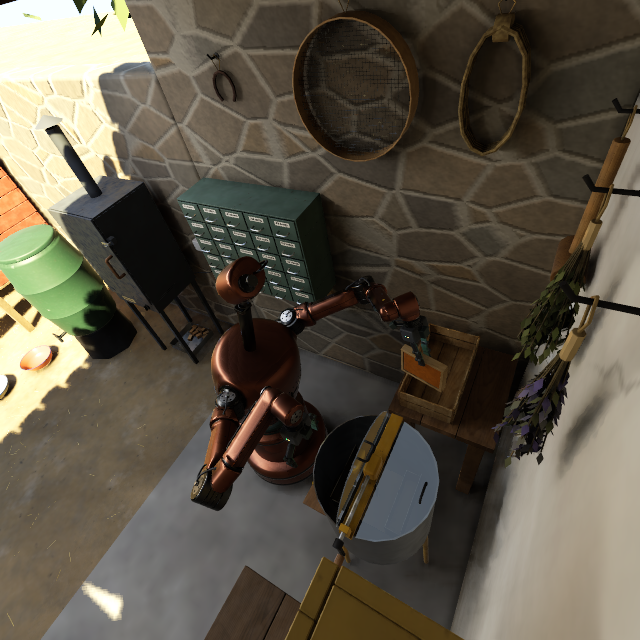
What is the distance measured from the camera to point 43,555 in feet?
7.335

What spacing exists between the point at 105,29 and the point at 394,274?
74.684 feet

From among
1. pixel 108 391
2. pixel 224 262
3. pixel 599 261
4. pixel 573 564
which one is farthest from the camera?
pixel 108 391

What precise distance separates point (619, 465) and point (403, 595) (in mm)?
1861

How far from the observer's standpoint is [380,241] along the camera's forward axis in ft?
5.780

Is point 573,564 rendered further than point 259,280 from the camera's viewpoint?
No

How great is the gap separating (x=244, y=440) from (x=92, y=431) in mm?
2218

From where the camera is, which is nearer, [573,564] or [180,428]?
[573,564]

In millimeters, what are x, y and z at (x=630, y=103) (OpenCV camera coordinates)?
(821, -572, 998)

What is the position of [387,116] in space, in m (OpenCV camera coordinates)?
(0.238, -0.717, 1.332)

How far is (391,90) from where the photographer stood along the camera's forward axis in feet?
4.002

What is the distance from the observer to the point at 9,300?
13.339 feet

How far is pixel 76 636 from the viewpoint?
76.38 inches

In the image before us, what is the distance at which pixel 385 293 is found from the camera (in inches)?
55.98

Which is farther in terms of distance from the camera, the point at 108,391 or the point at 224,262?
the point at 108,391

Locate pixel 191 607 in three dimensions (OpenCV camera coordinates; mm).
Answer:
(-660, 1476, 1940)

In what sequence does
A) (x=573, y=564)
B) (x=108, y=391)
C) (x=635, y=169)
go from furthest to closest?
(x=108, y=391) → (x=635, y=169) → (x=573, y=564)

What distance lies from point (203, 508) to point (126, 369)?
1.432 metres

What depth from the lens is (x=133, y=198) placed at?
2.178 m

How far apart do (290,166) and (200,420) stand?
72.71 inches

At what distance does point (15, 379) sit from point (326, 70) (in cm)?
355.5

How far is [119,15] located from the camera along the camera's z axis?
1958mm

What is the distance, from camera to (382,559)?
1.345 m
